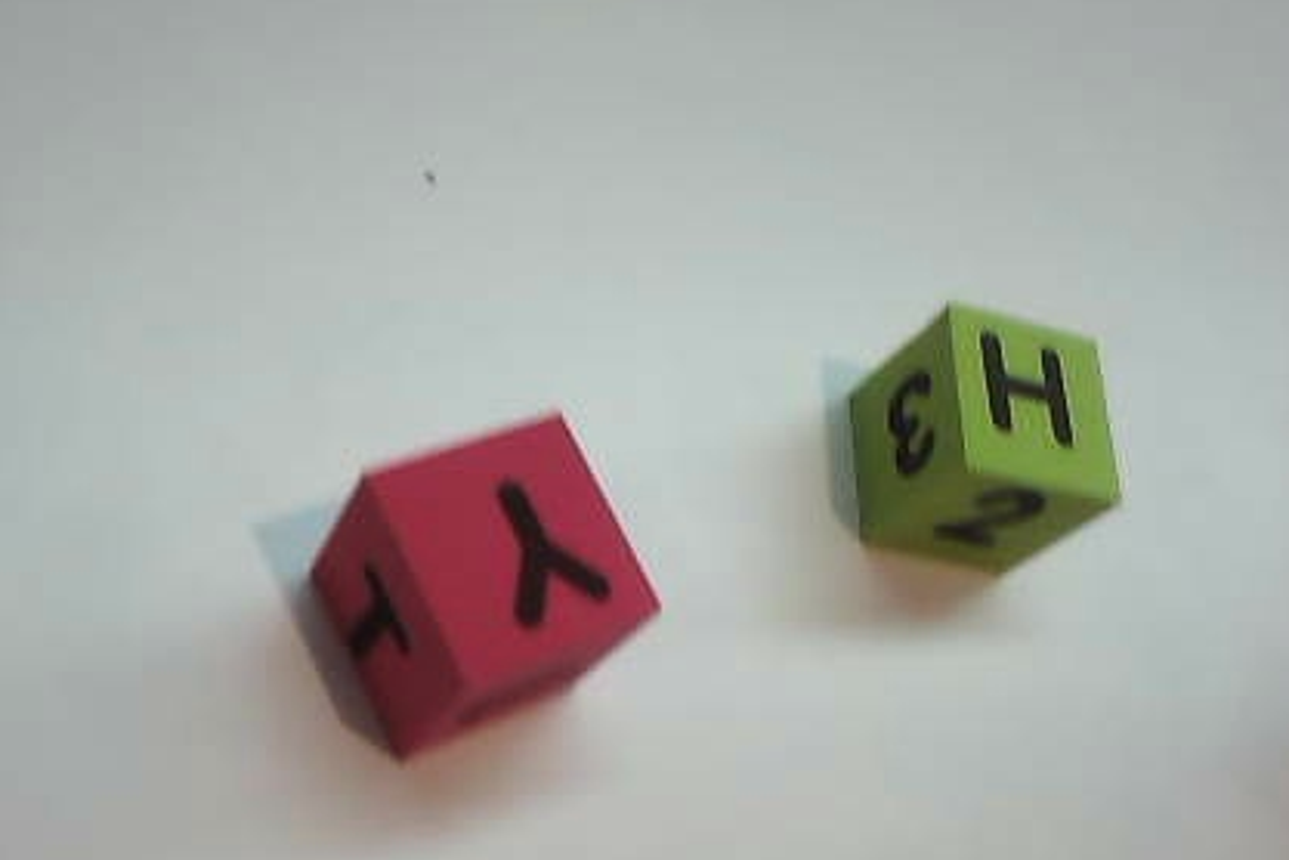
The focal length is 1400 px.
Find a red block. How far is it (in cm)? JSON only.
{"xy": [474, 573], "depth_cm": 28.6}
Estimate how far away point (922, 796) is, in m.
0.373
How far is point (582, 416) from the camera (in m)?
0.377
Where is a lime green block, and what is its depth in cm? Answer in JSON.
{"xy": [981, 425], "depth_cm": 36.6}
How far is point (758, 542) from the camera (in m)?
0.385
